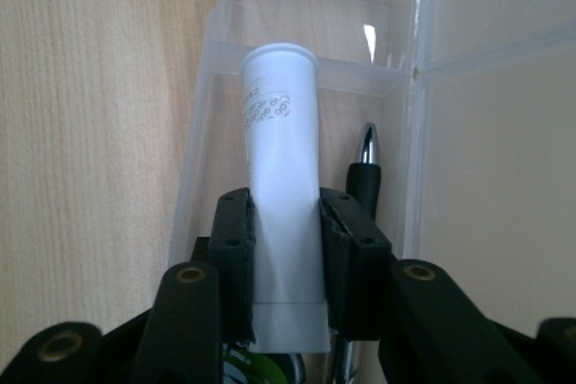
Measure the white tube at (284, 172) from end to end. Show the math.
True span ≈ 8.5 cm
Edges: (281, 43), (290, 352)
Span in the image = sqrt((290 - 281)^2 + (352 - 43)^2) = 309 px
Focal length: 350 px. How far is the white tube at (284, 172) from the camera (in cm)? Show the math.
Depth = focal length * true span / span in the image = 350 * 8.5 / 309 = 9.6 cm
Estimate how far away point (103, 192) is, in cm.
12.5
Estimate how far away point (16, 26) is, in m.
0.13
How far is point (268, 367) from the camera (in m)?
0.09
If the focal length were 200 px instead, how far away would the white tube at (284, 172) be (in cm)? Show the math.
Depth = focal length * true span / span in the image = 200 * 8.5 / 309 = 5.5 cm
